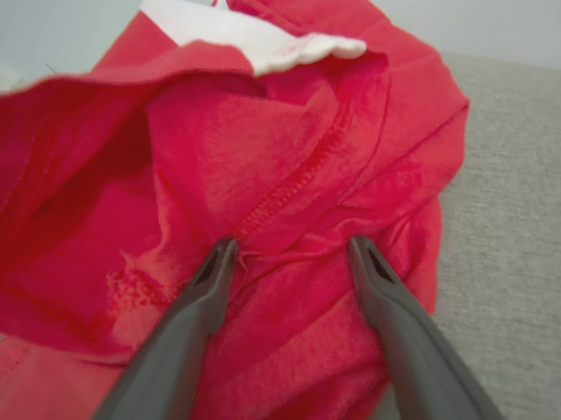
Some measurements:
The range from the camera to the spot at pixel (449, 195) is 111 millimetres.
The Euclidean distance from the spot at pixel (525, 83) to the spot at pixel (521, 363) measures 144 millimetres.
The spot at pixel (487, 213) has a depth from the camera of 104 millimetres.
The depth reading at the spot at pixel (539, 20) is 275 millimetres.
